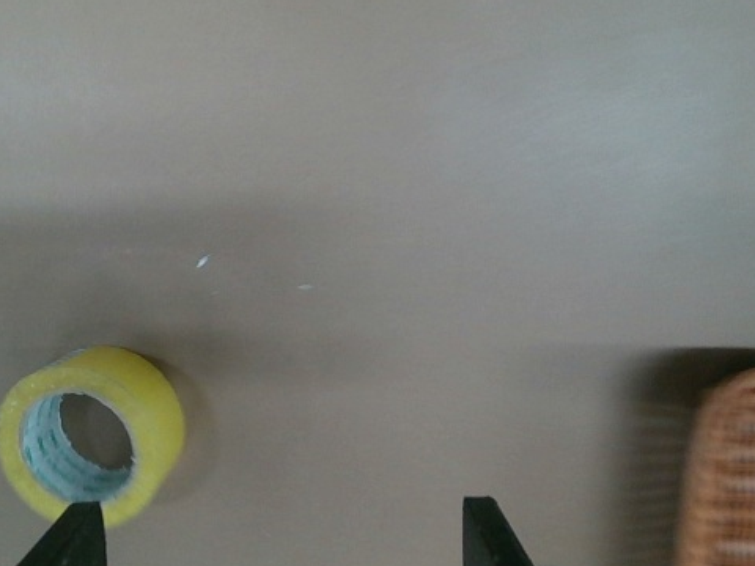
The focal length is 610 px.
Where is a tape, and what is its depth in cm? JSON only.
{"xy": [49, 474], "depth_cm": 36.6}
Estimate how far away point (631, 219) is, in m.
0.36
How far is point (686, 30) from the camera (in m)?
0.34
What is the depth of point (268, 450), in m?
0.41
